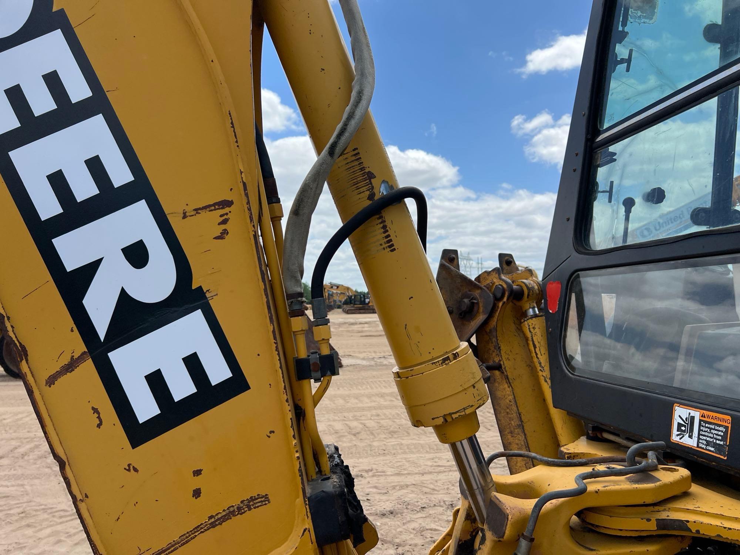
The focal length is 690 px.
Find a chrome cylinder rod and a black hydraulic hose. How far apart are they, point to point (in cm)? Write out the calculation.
Chrome cylinder rod: pixel (473, 475), depth ≈ 158.1 cm
Black hydraulic hose: pixel (553, 461), depth ≈ 168.9 cm
Difference across the image ≈ 21.2 cm
Depth difference = 168.9 - 158.1 = 10.8 cm
Straight-line distance = √(difference across the image² + depth difference²) = √(21.2² + 10.8²) = 23.8 cm
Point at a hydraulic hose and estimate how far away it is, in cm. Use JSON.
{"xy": [353, 227], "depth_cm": 148.9}
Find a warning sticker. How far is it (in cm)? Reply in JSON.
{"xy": [700, 430], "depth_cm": 150.7}
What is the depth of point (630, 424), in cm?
169.0
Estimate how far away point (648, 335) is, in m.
1.691
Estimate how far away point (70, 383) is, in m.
1.264
